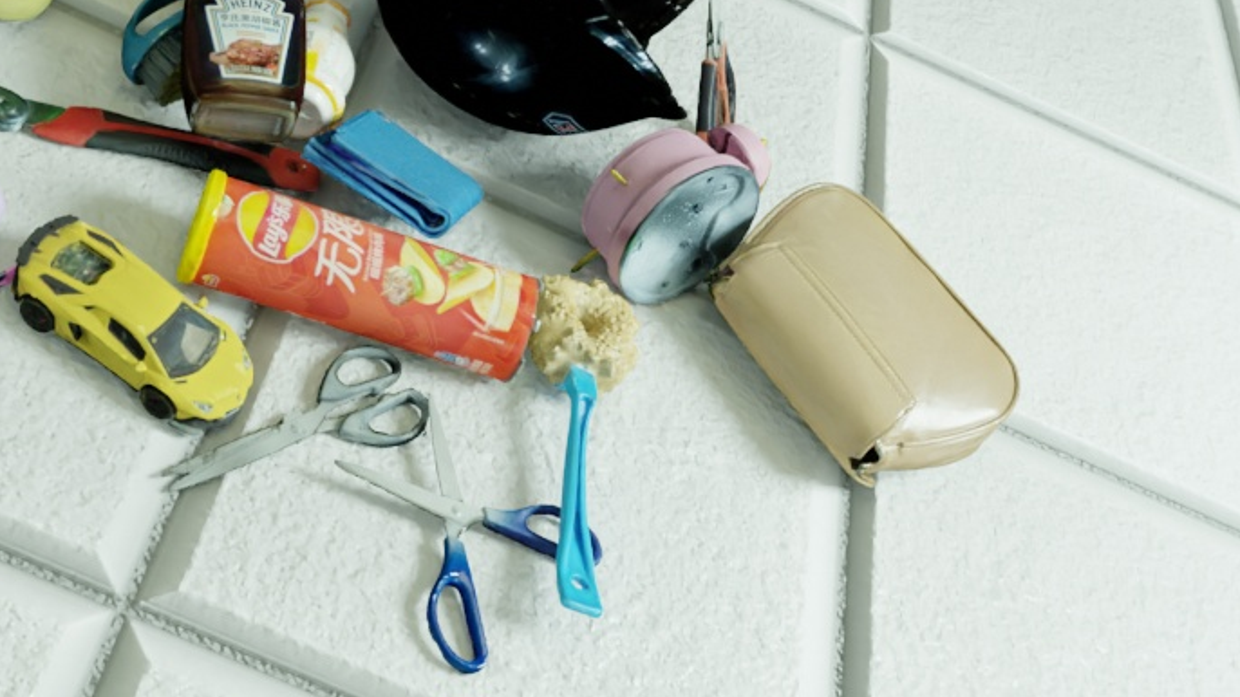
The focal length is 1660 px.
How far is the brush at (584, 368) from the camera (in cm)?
99.7
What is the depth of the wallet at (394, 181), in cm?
107.0
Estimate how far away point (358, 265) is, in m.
0.972
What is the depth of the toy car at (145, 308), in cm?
94.6
